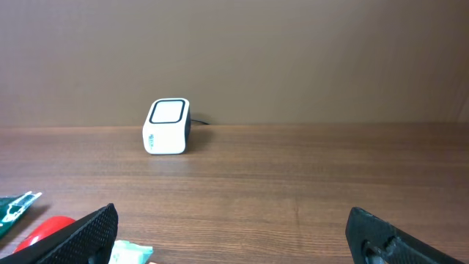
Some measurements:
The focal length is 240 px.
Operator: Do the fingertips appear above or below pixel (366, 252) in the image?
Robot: above
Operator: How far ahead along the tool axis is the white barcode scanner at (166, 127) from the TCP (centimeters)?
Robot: 37.9 centimeters
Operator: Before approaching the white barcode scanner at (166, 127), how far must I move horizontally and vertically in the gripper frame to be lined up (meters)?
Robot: 0.139 meters to the left, 0.126 meters down
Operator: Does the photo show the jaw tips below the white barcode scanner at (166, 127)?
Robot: yes
